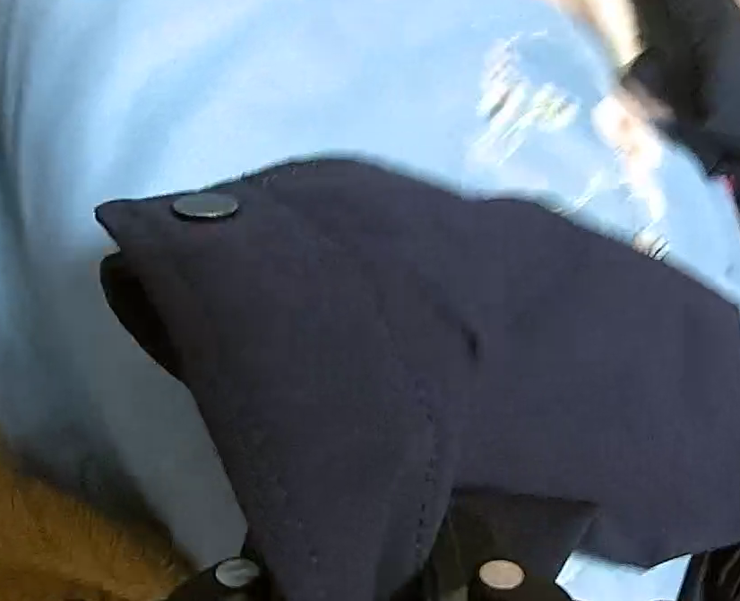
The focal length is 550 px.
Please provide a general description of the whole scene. A piece of dark navy or black fabric with visible stitching is spread across the centre of the view, with a round metallic fastener near its upper left corner. Behind it lies a smooth, light blue surface bearing a blurred, multicoloured pattern towards the upper right. A brown area appears at the lower left, and dark parts with round metallic discs are visible along the bottom edge.
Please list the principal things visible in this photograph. Dark fabric, light blue surface, round metallic discs, brown surface
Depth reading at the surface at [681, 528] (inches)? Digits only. 8.5
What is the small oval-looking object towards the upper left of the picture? A metallic snap-like fastener
